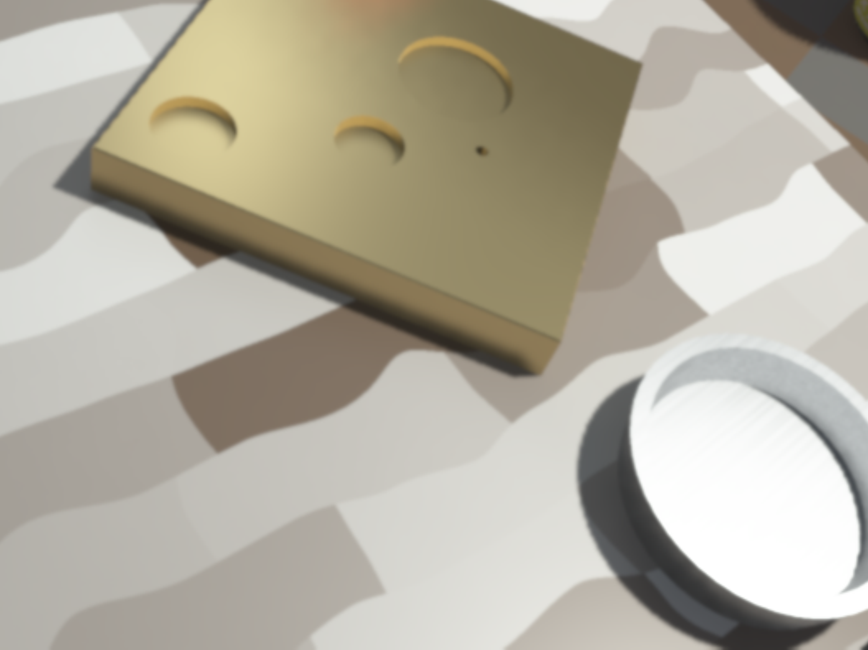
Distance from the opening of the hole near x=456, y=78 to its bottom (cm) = 0.4 cm
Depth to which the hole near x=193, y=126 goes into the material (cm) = 0.4 cm
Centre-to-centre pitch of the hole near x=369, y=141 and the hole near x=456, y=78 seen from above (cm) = 4.5 cm
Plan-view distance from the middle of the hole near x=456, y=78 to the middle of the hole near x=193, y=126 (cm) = 8.9 cm
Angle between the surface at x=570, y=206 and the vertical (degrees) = 90 degrees
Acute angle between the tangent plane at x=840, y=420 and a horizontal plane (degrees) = 79 degrees
